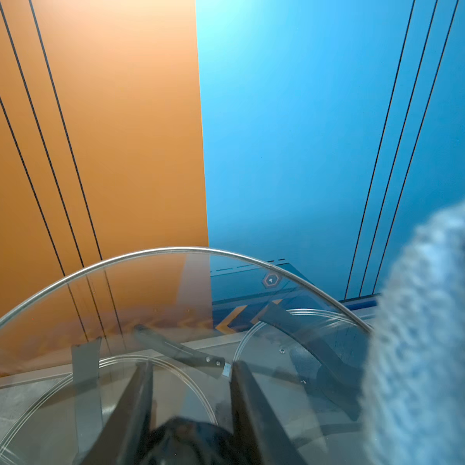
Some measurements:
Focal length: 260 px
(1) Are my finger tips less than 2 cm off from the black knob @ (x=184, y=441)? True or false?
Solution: False
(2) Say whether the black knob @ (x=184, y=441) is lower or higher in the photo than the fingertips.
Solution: Lower
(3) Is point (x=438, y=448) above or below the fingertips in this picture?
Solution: Below
